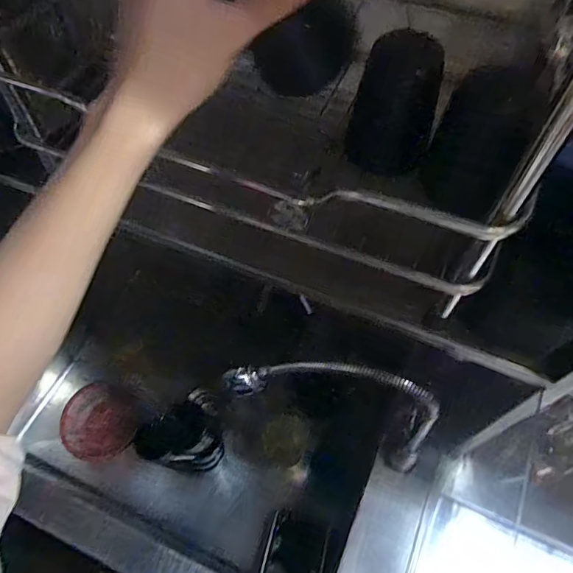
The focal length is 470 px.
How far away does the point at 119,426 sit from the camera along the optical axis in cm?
102.5

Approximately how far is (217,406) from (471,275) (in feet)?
2.499

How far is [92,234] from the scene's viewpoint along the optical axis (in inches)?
11.29

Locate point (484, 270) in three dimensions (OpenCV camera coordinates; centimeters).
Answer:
(16.3, -1.3, 38.3)

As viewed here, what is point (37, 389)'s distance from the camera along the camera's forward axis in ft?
3.438

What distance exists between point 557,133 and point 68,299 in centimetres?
31.1

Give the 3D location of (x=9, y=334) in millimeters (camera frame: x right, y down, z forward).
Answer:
(-170, 29, 286)

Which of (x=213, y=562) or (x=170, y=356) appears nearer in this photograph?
(x=213, y=562)

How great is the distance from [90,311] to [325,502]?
670 millimetres

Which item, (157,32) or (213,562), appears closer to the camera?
(157,32)

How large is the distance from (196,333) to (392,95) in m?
0.779

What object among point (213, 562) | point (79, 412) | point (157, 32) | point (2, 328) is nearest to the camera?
point (157, 32)

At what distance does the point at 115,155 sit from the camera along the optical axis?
26.6 centimetres

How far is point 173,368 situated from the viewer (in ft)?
3.480

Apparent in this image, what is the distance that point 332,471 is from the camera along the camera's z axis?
940mm

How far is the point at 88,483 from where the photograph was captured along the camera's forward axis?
986 mm

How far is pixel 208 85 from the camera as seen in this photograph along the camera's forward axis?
0.282m

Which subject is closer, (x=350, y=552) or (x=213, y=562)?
(x=350, y=552)

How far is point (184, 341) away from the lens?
1.074 meters

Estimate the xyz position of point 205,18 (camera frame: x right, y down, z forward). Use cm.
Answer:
(-4.5, -15.1, 26.3)

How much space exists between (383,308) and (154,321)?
56.3cm

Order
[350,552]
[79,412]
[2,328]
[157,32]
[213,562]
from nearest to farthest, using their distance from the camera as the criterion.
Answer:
[157,32]
[2,328]
[350,552]
[213,562]
[79,412]

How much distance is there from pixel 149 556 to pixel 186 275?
604mm
